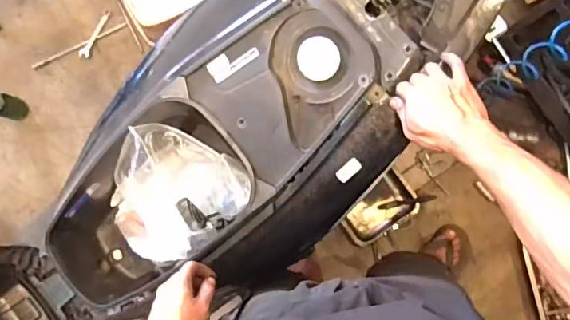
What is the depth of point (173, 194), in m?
0.699
